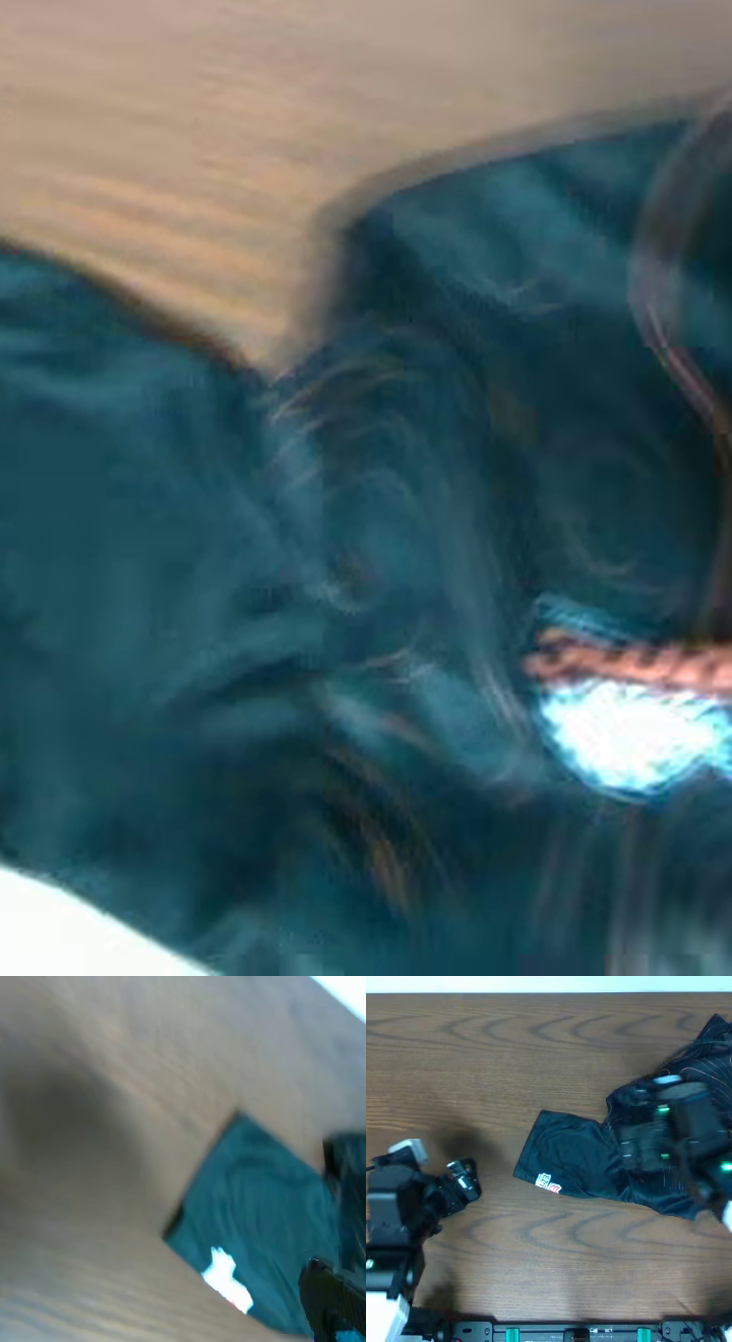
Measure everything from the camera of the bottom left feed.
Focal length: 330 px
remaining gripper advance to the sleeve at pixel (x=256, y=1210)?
around 7.8 inches
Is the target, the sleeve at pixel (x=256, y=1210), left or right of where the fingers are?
right
